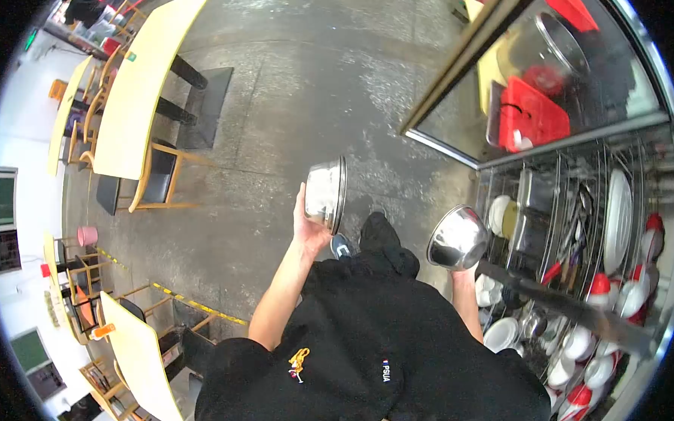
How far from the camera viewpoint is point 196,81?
1.395 meters

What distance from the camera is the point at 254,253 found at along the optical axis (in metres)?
1.493

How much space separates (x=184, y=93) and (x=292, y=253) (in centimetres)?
189.9

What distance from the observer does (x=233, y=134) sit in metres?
1.473

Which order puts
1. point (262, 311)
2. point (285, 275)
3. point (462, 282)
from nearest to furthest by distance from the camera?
1. point (262, 311)
2. point (285, 275)
3. point (462, 282)

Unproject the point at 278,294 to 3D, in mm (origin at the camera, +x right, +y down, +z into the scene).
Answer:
(-115, 166, 427)

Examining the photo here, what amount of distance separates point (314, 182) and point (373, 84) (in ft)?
4.317

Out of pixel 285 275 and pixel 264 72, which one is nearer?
pixel 285 275

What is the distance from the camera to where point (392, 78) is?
1.406 metres

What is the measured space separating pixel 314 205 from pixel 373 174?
42.63 inches

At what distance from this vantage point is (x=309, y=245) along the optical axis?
0.472 metres

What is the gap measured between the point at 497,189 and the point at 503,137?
0.410 metres

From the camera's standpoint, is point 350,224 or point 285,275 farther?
point 350,224

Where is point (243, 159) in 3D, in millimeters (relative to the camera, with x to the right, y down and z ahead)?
(-637, -343, 1458)

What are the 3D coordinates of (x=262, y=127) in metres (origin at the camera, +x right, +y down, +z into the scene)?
(-0.508, -0.567, 1.456)

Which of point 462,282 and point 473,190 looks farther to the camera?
point 473,190

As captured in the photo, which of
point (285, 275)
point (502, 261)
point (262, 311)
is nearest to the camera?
point (262, 311)

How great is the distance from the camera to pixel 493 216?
1.142 metres

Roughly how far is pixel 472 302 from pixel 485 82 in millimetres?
1121

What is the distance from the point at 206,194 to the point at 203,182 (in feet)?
0.294

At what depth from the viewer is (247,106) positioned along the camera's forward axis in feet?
4.776

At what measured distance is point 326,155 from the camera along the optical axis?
141.1 cm

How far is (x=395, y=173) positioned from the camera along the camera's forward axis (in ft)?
4.723
